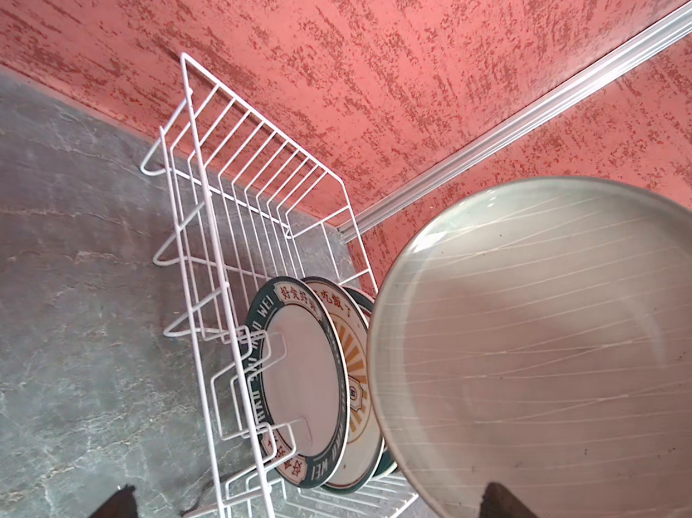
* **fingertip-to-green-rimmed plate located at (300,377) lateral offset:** 0.3 inches to the left
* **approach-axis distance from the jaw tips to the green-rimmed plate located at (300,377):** 8.6 inches
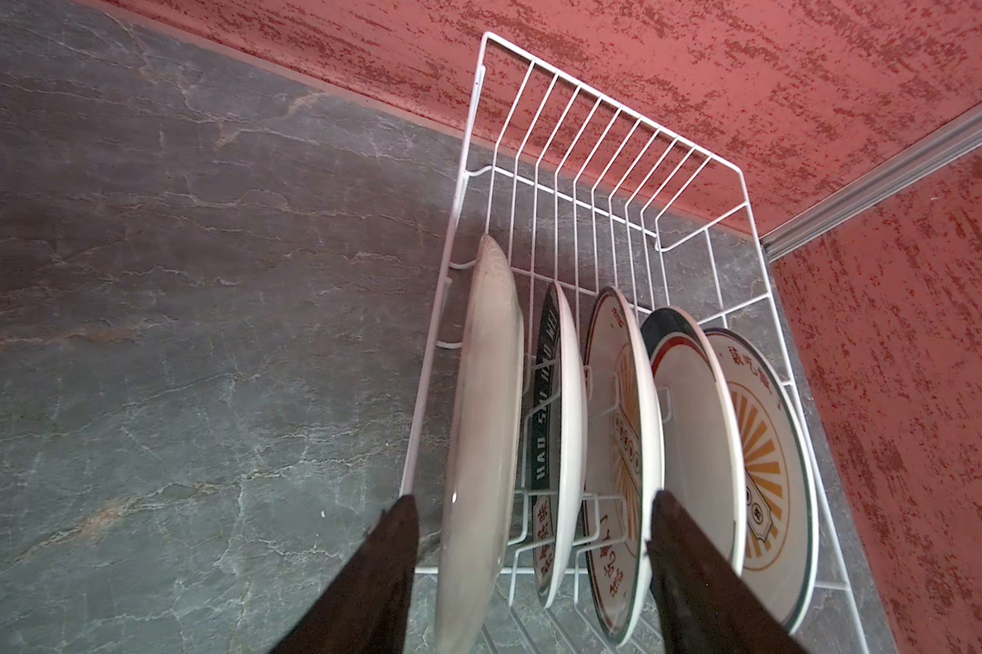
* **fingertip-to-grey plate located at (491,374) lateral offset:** 0.6 inches to the left
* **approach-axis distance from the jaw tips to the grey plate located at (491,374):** 2.3 inches
